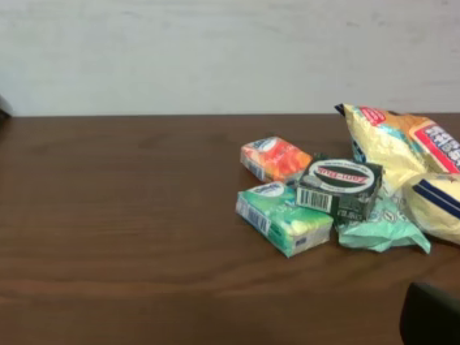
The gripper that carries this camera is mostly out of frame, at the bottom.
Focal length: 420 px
sideways alignment to the yellow chip bag at <459, 210>: Right 22.9 cm.
forward reach from fingertips to the yellow chip bag at <459, 210>: 22.9 cm.
fingertip plane to the green pack at <293, 225>: 23.6 cm.
